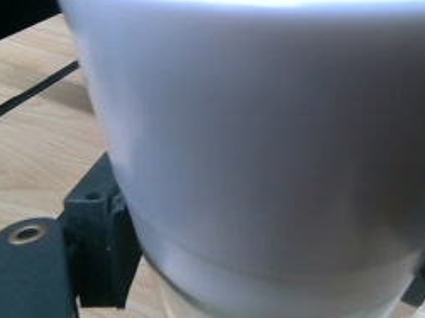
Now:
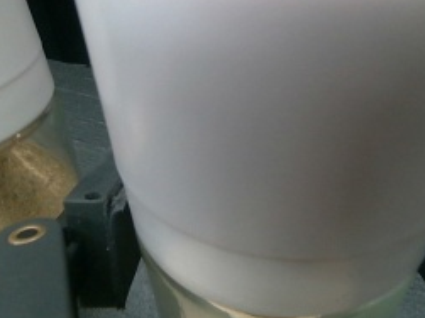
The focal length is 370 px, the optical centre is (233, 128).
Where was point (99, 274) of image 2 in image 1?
on the gripper
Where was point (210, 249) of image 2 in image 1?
moved
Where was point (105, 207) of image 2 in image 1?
on the gripper
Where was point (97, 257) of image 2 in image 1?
on the gripper
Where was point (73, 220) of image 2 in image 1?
on the gripper
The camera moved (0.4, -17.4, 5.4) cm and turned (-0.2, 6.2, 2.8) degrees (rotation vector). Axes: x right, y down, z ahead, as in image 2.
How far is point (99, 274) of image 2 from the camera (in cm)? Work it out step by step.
Same point in image 1: it moves with the camera, so can't triangulate
Estimated depth ≈ 7.6 cm
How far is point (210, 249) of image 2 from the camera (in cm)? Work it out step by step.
Same point in image 1: it moved, so can't triangulate
Estimated depth ≈ 6.1 cm
